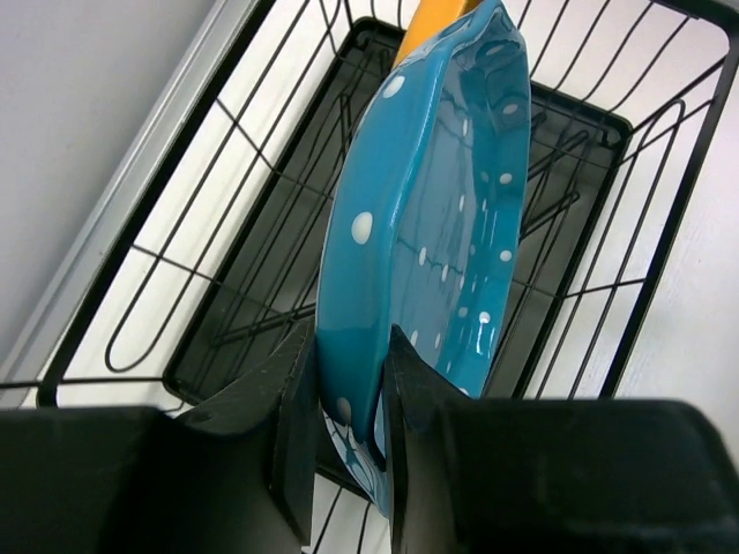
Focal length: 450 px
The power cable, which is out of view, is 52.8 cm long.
Q: please estimate depth for the teal plate near x=439, y=208
[cm]
A: 20.3 centimetres
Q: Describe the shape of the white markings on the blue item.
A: Round or oval dots
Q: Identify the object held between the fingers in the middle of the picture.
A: It is a teal blue plate with white polka dots.
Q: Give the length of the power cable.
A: 52.8 cm
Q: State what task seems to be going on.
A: Placing or removing a plate in a dish rack
